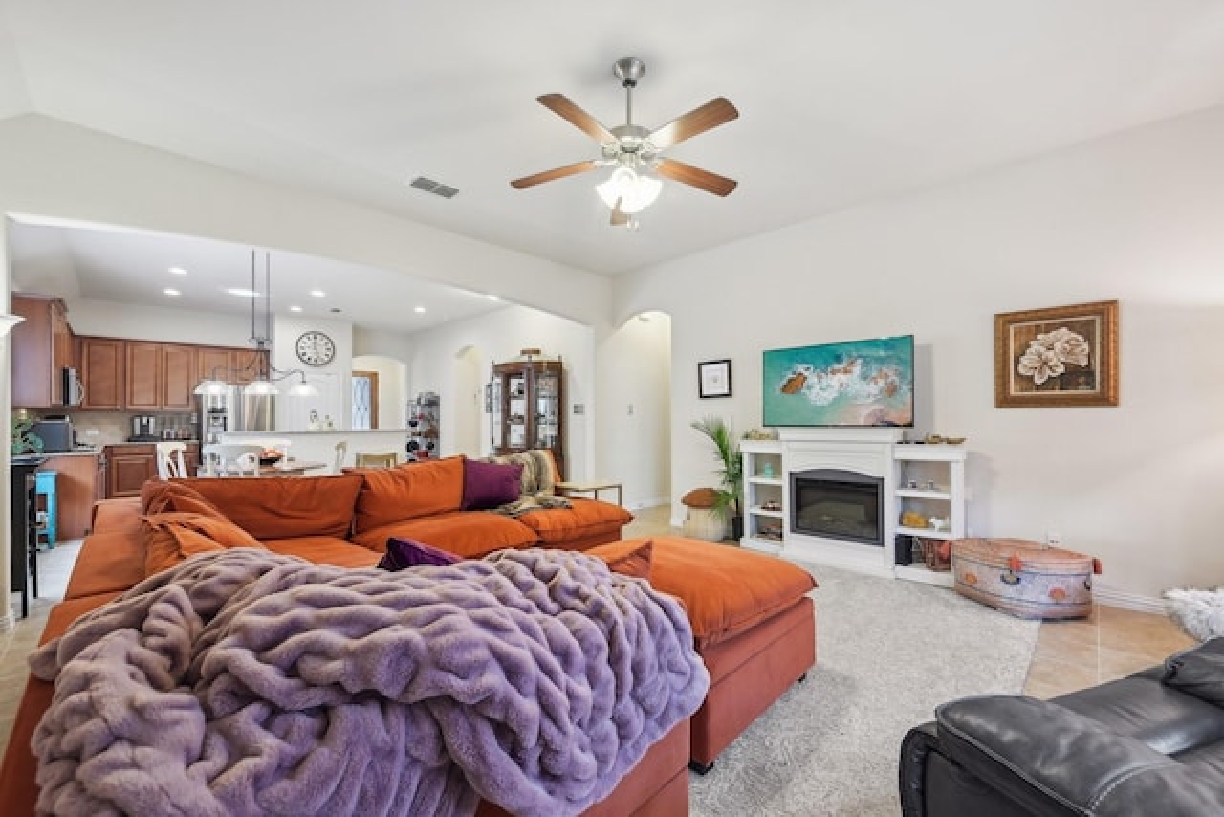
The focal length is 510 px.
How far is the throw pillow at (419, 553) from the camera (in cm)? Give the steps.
Edge pixels: (387, 539), (461, 560)
Real size ≈ 18.9 cm
Size in the image = √((461 − 387)² + (560 − 539)²) = 77 px
Distance from the camera = focal length × real size ÷ size in the image = 510 × 18.9 ÷ 77 = 125.2 cm
